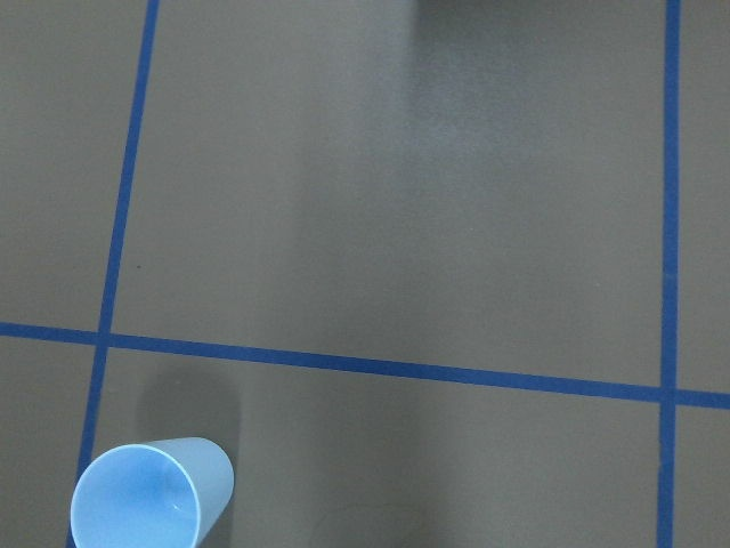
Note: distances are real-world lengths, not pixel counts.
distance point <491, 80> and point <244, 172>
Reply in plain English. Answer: roughly 19.6 centimetres
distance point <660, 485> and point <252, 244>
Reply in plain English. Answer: roughly 32.3 centimetres
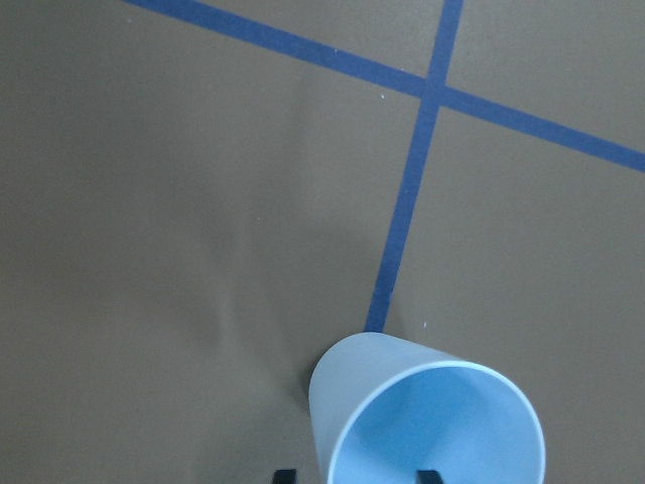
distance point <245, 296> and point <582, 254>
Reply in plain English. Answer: roughly 18.1 centimetres
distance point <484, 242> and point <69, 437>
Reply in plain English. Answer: roughly 21.7 centimetres
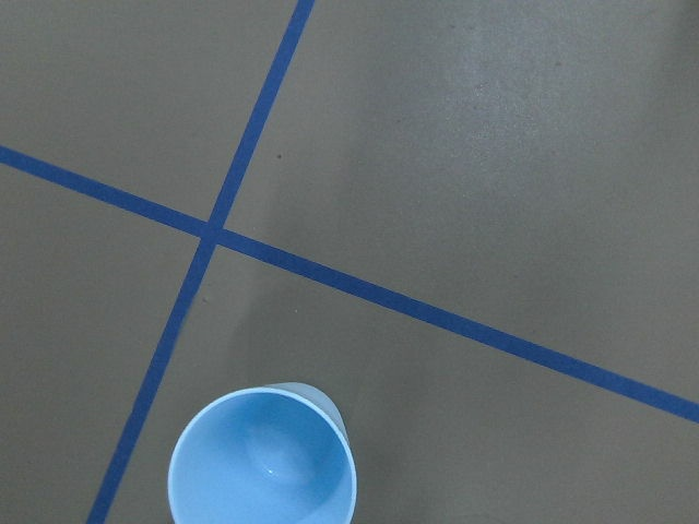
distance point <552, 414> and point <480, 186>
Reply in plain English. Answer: roughly 13.4 centimetres
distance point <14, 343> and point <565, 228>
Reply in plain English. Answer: roughly 32.7 centimetres
